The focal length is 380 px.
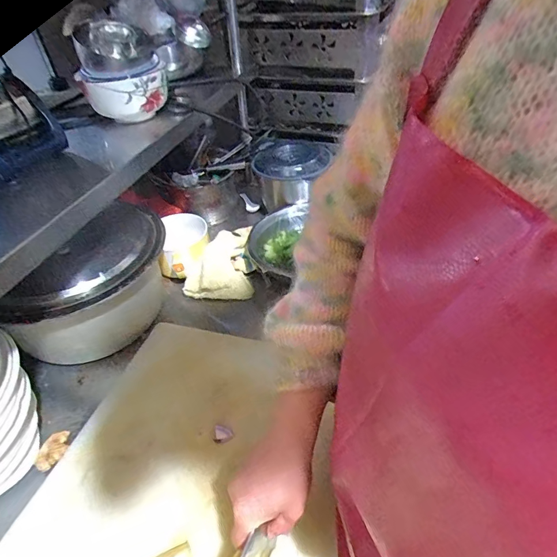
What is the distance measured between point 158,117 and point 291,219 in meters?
0.34

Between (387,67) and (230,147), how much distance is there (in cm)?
79.6

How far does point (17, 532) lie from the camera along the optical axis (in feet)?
1.52

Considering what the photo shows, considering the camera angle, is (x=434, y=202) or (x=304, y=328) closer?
(x=434, y=202)

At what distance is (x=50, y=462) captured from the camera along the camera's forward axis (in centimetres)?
53.0

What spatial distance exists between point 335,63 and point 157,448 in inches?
34.11

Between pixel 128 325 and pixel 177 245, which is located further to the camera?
pixel 177 245

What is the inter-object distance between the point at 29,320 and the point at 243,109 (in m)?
0.65

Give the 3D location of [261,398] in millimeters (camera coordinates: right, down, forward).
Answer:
(-25, 177, 565)

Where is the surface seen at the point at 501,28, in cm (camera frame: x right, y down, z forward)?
(9.6, -10.8, 16.5)

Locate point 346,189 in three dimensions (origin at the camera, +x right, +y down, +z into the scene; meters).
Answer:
(0.060, -0.079, 0.340)

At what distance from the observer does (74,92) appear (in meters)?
0.71

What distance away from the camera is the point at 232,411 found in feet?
1.85

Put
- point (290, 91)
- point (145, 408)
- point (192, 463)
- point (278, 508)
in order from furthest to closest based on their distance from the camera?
point (290, 91) > point (145, 408) > point (192, 463) > point (278, 508)

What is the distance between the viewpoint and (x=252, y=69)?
90.8cm

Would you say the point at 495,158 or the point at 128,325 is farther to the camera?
the point at 128,325

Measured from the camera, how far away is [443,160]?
17.6 centimetres

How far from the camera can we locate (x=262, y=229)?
841mm

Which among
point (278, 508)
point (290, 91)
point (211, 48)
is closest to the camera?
point (278, 508)

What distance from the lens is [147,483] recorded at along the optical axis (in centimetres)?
49.7

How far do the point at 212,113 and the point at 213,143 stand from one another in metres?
0.18

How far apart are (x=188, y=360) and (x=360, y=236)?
1.337 feet

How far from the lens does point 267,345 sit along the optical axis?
643 millimetres
